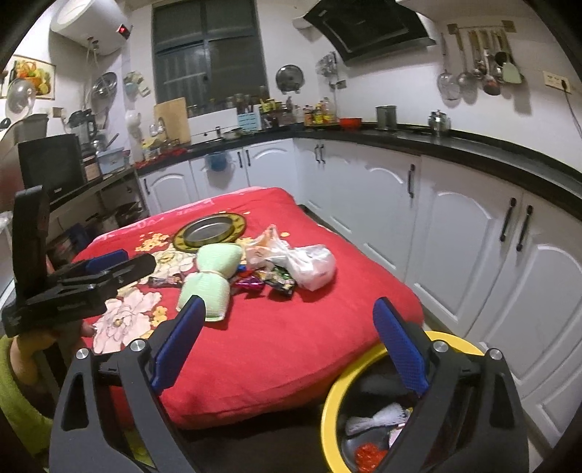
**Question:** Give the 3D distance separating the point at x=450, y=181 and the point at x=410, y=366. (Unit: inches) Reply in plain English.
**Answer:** Straight-line distance, the point at x=450, y=181 to the point at x=410, y=366: 27.4 in.

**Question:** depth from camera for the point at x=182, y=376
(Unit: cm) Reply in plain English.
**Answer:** The camera sees the point at x=182, y=376 at a depth of 21.8 cm.

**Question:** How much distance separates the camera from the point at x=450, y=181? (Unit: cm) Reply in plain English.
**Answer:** The point at x=450, y=181 appears at a camera distance of 54.4 cm.

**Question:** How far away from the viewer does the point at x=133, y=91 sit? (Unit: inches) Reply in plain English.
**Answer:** The distance between the lens and the point at x=133, y=91 is 53.4 in.

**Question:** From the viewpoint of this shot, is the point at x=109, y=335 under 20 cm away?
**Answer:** Nope.

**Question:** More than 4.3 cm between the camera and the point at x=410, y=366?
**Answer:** Yep.

